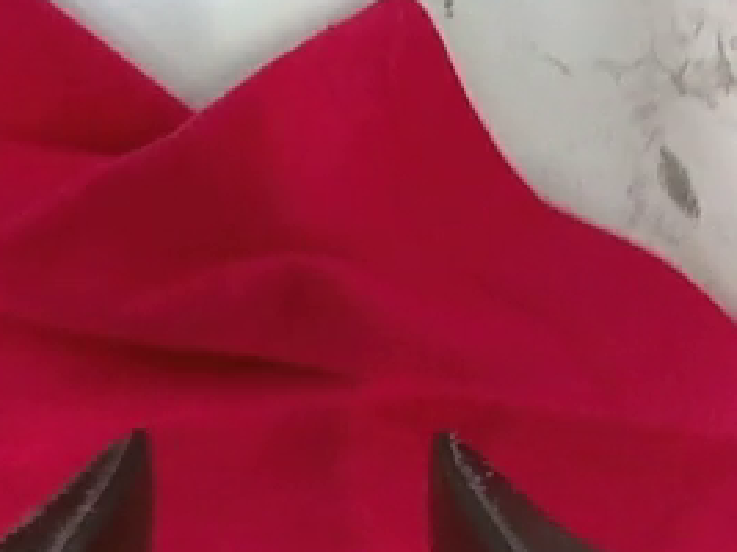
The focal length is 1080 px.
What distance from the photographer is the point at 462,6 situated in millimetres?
193

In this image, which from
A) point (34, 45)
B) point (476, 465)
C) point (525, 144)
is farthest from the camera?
point (525, 144)

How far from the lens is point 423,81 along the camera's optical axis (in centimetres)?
18.6

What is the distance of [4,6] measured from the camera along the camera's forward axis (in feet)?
0.564

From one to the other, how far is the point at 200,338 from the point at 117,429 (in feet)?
0.094

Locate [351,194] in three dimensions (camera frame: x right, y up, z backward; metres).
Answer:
(-0.003, 0.014, -0.183)

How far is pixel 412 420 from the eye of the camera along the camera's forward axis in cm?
19.1

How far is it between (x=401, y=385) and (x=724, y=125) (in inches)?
3.06

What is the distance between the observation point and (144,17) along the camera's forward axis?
0.181 m

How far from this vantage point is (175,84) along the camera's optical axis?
182 mm

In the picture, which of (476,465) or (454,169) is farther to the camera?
(454,169)

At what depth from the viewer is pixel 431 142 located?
0.611 ft

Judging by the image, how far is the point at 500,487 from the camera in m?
0.124

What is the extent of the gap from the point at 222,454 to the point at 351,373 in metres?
0.028

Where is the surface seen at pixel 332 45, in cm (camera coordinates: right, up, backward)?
(-0.6, 3.8, -18.2)

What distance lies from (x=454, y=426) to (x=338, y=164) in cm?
5.1

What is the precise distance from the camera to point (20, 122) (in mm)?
170

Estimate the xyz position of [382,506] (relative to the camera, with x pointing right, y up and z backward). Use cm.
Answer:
(0.2, -4.1, -19.0)

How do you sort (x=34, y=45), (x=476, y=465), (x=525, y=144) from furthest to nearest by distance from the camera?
(x=525, y=144) → (x=34, y=45) → (x=476, y=465)

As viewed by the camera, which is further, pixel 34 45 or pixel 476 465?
pixel 34 45

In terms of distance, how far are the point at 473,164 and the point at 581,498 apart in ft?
0.211

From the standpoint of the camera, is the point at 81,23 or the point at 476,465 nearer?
the point at 476,465

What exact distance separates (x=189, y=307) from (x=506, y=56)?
3.00 inches
